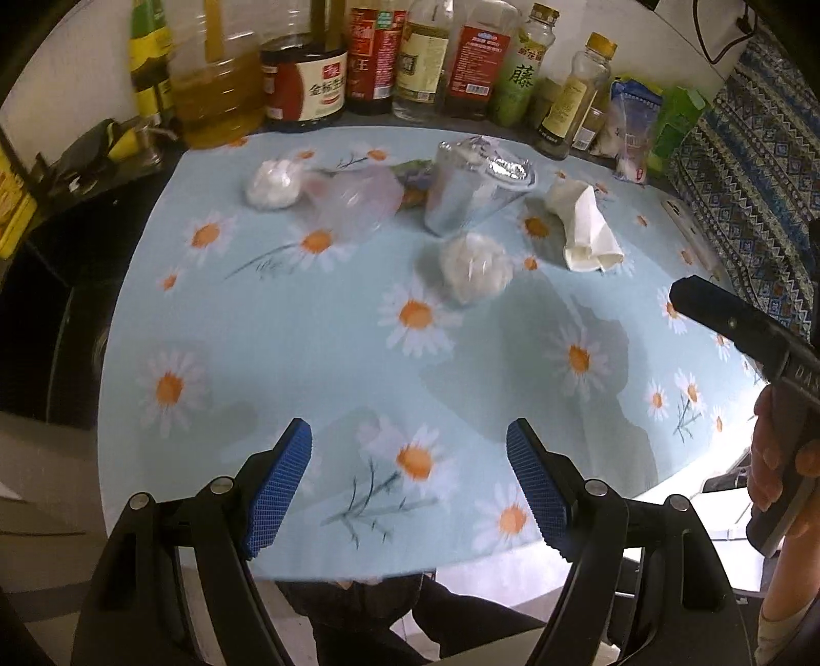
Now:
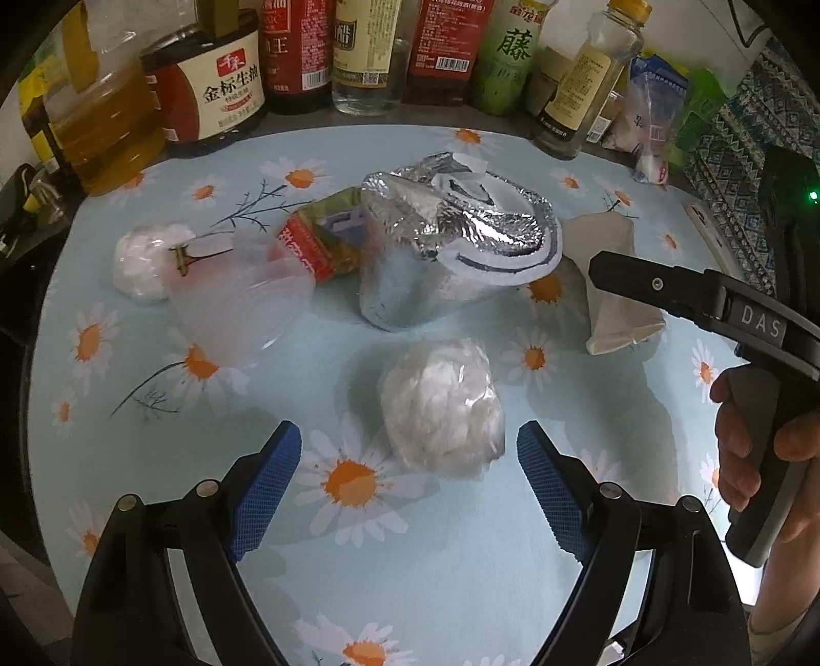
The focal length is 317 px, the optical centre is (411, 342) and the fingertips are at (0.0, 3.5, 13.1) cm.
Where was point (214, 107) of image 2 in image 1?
[315, 100]
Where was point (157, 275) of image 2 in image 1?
[293, 185]
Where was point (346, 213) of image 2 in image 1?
[415, 171]
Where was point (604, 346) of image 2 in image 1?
[579, 265]
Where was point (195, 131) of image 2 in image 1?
[297, 113]
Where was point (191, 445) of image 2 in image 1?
[301, 291]
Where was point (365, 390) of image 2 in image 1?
[427, 263]
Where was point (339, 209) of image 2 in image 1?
[410, 169]
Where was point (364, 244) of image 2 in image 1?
[429, 185]
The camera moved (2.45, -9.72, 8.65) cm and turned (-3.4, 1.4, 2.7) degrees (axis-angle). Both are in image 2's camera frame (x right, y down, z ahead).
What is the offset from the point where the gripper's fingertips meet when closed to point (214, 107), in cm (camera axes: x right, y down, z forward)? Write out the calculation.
In image 1: (315, 100)
Lens distortion: too large to triangulate
Estimated depth ≈ 15.4 cm
Right of the camera ≈ -14.9 cm
Down from the camera ≈ -17.7 cm
Offset = (right, down, depth) − fingertips = (-14.9, -17.7, 15.4) − (0.0, 3.5, 13.1) = (-14.9, -21.2, 2.3) cm
Is that point where the fingertips would close? no
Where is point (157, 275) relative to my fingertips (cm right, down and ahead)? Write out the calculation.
In image 1: (293, 185)
Lens distortion: too large to triangulate
Estimated depth ≈ 12.0 cm
Right of the camera ≈ -13.0 cm
Down from the camera ≈ -3.4 cm
Offset = (right, down, depth) − fingertips = (-13.0, -3.4, 12.0) − (0.0, 3.5, 13.1) = (-13.0, -6.9, -1.1) cm
Is that point where the fingertips would close? no
